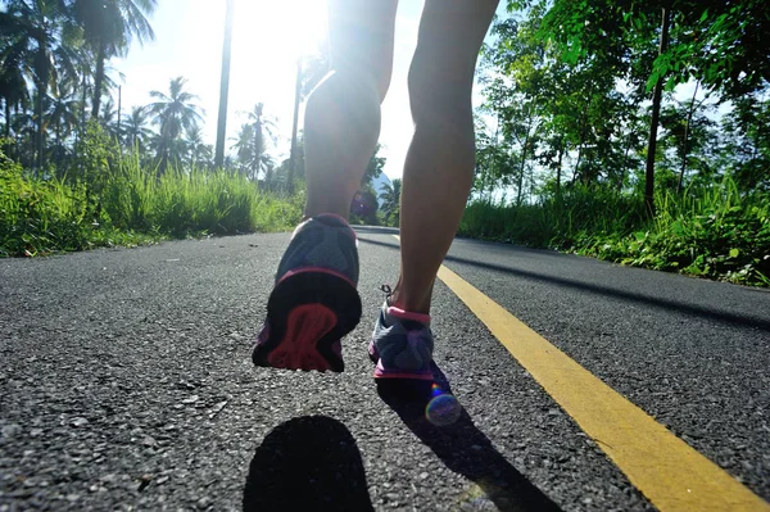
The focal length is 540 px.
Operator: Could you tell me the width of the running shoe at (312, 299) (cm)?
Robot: 9.0
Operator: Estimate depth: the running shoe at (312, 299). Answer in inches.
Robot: 21.2
